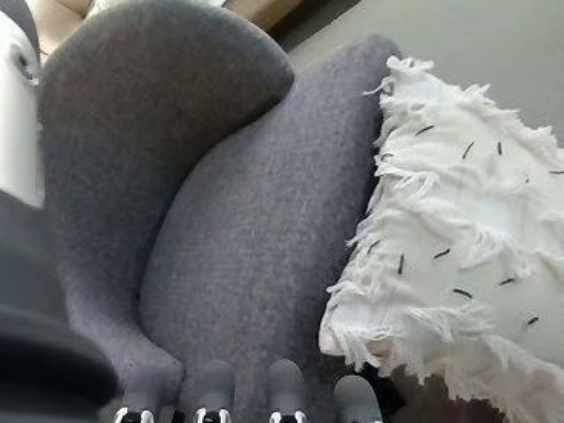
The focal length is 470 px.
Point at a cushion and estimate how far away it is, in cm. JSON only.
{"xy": [491, 278], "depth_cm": 55.1}
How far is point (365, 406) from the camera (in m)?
0.139
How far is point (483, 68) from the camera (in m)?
1.048
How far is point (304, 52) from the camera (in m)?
1.776
